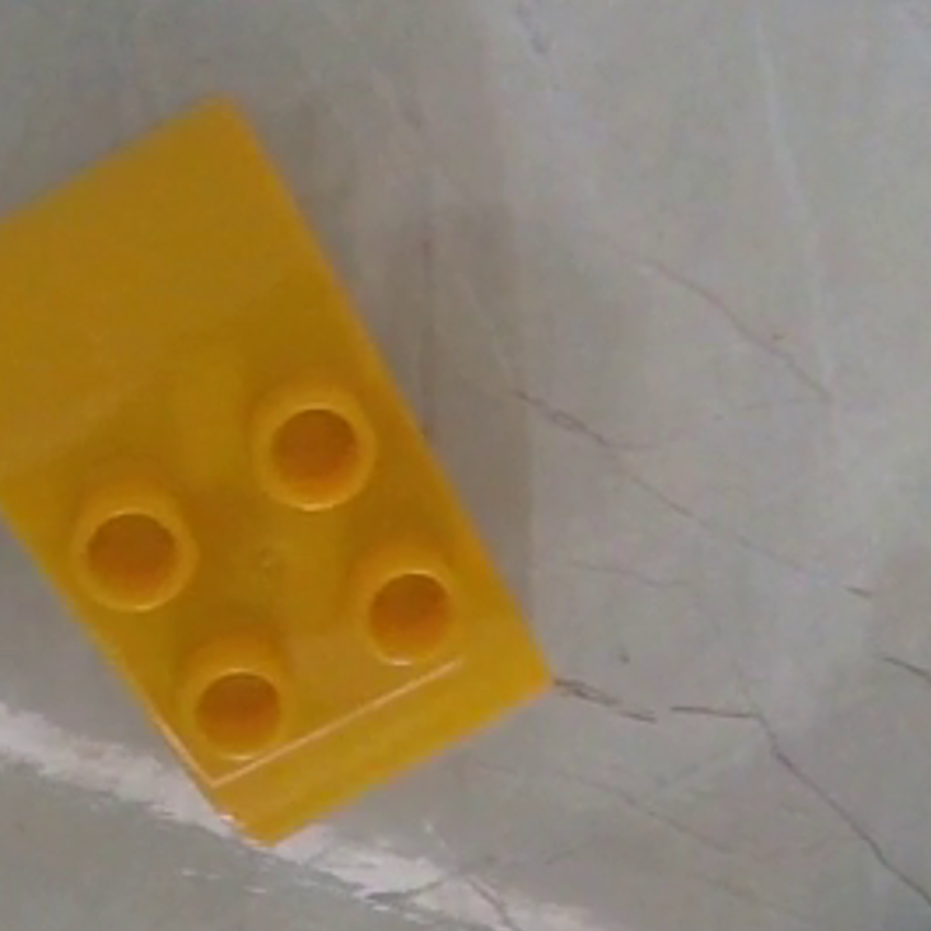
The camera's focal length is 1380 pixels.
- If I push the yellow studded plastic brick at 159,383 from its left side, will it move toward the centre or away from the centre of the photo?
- toward the centre
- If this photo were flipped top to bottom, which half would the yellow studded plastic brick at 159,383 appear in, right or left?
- left
